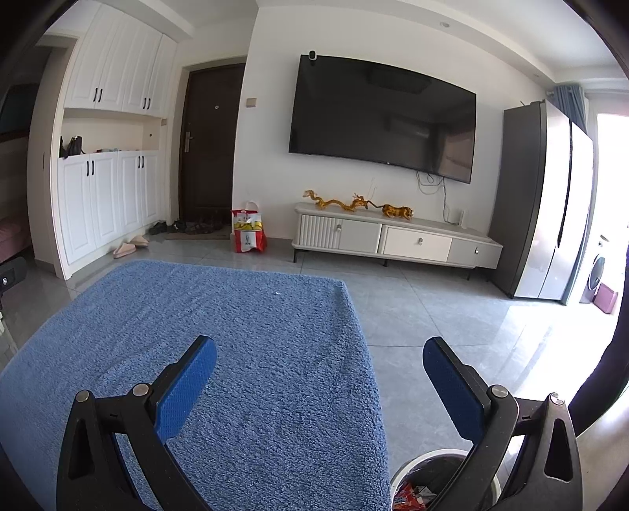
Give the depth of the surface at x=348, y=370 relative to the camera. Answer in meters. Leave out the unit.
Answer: 0.30
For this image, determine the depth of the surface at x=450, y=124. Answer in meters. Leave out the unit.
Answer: 1.57
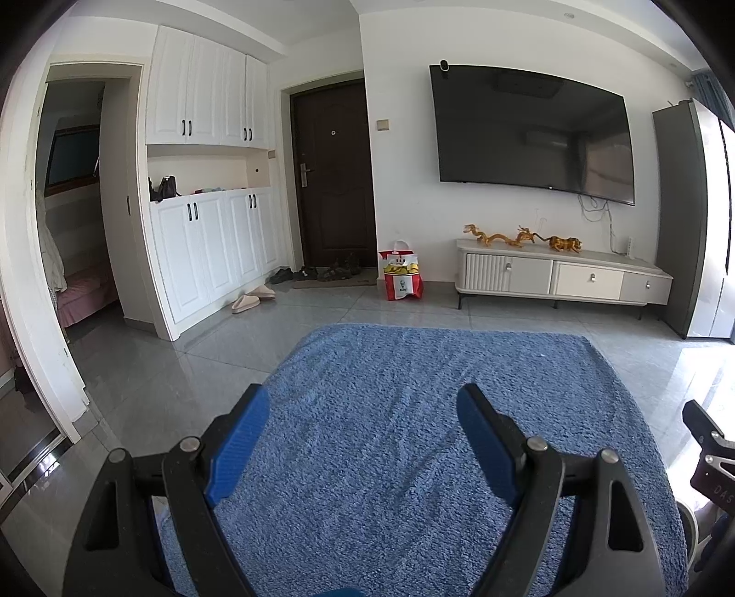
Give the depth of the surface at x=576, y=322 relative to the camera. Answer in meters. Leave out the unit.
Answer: 1.44
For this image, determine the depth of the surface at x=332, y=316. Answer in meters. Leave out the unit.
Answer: 1.85
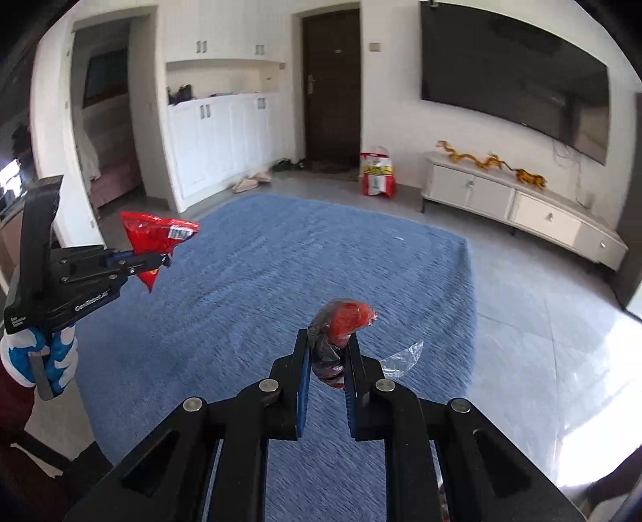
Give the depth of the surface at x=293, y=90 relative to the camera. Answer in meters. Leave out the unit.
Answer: 2.27
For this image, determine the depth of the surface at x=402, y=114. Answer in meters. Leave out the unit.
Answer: 1.54
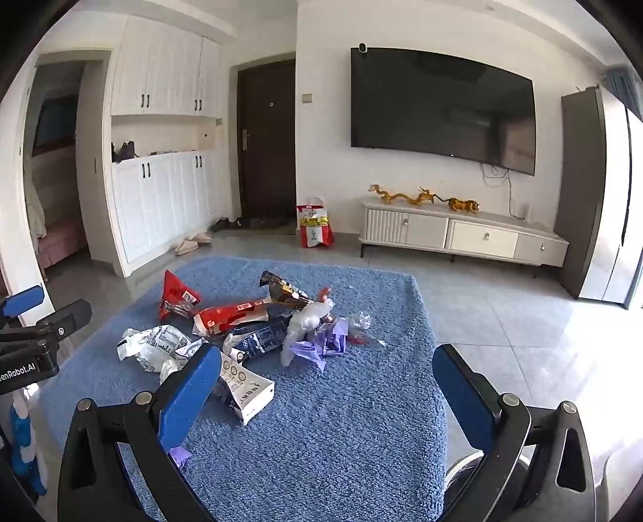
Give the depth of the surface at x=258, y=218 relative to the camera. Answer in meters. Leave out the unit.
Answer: 2.67
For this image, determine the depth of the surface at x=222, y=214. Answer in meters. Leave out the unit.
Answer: 2.80
